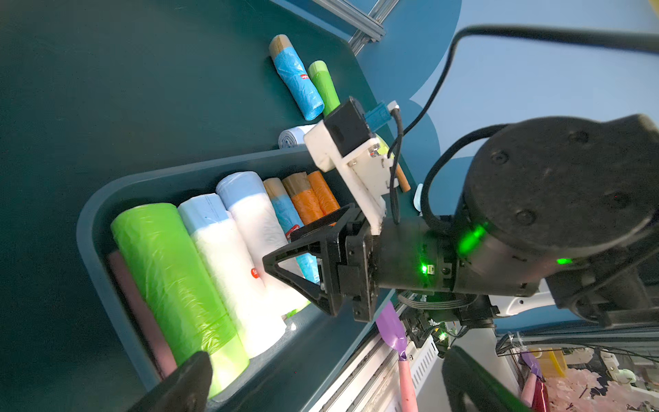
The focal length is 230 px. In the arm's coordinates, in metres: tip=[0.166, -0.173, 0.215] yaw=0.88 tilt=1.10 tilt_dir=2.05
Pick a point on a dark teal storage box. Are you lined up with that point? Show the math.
Dark teal storage box: at (289, 375)
Spot straight below the gripper: (229, 354)
Gap right in the picture: about 0.091 m
Gap up in the picture: about -0.019 m
Picture right, in the arm's axes = (cos(yaw), sin(yaw)) = (cos(0.88), sin(0.88)) = (0.637, 0.771)
Picture up, in the arm's axes = (-sin(yaw), cos(yaw)) = (-0.771, 0.637)
Move = gap right * picture right + gap up * picture up = 0.091 * (0.637, 0.771) + (-0.019) * (-0.771, 0.637) = (0.073, 0.058) m
Target = tip + move = (0.166, -0.173) + (0.073, 0.058) = (0.239, -0.115) m
Length of the move = sqrt(0.073^2 + 0.058^2) = 0.093 m
Lined up (within 0.02 m)? 0.093 >= 0.02, so no
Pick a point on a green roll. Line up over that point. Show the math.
Green roll: at (154, 242)
Spot straight below the gripper: (229, 354)
Gap right in the picture: about -0.070 m
Gap up in the picture: about 0.068 m
Picture right, in the arm's axes = (cos(yaw), sin(yaw)) = (cos(0.88), sin(0.88)) = (0.637, 0.771)
Picture up, in the arm's axes = (-sin(yaw), cos(yaw)) = (-0.771, 0.637)
Move = gap right * picture right + gap up * picture up = -0.070 * (0.637, 0.771) + 0.068 * (-0.771, 0.637) = (-0.097, -0.011) m
Target = tip + move = (0.166, -0.173) + (-0.097, -0.011) = (0.069, -0.184) m
Length of the move = sqrt((-0.097)^2 + (-0.011)^2) = 0.098 m
Already lined up (within 0.02 m)? 0.098 >= 0.02, so no
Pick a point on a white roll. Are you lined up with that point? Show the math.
White roll: at (211, 226)
Spot straight below the gripper: (229, 354)
Gap right in the picture: about -0.034 m
Gap up in the picture: about 0.093 m
Picture right, in the arm's axes = (cos(yaw), sin(yaw)) = (cos(0.88), sin(0.88)) = (0.637, 0.771)
Picture up, in the arm's axes = (-sin(yaw), cos(yaw)) = (-0.771, 0.637)
Move = gap right * picture right + gap up * picture up = -0.034 * (0.637, 0.771) + 0.093 * (-0.771, 0.637) = (-0.093, 0.033) m
Target = tip + move = (0.166, -0.173) + (-0.093, 0.033) = (0.073, -0.140) m
Length of the move = sqrt((-0.093)^2 + 0.033^2) = 0.099 m
Lined up (within 0.02 m)? 0.099 >= 0.02, so no
